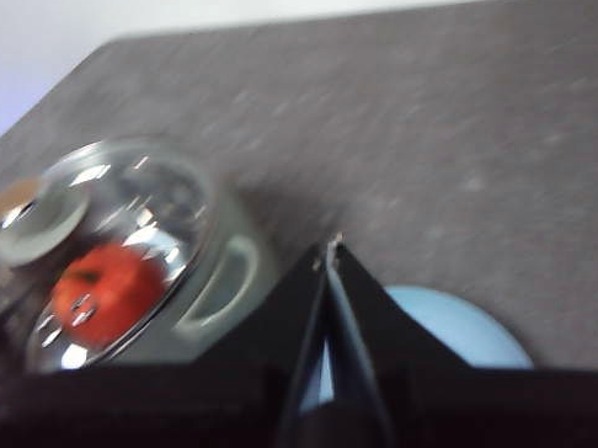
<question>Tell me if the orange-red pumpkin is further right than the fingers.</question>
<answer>No.</answer>
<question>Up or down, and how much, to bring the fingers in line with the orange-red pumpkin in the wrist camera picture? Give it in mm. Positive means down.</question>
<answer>172</answer>
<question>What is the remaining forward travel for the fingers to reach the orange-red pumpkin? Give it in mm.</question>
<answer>226</answer>
